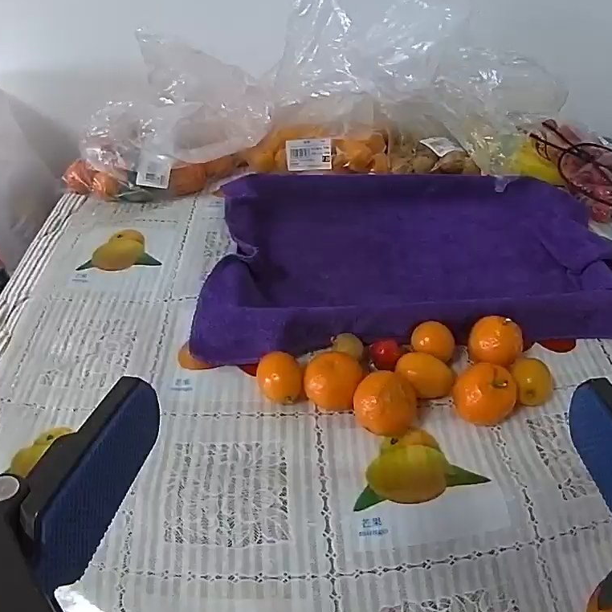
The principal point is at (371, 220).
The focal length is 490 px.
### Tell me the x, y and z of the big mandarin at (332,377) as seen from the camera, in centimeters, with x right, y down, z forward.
(-2.3, 9.0, 31.7)

